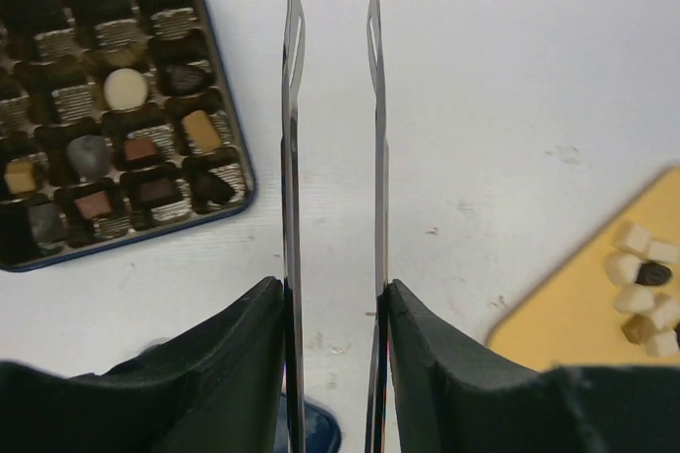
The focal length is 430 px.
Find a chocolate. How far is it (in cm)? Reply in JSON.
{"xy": [652, 273], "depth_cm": 41.4}
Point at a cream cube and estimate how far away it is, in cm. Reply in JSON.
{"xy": [633, 237], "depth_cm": 40.8}
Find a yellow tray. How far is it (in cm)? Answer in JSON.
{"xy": [560, 330], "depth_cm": 41.1}
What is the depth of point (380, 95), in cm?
37.6
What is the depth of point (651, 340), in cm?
42.0
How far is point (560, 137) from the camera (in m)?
0.410
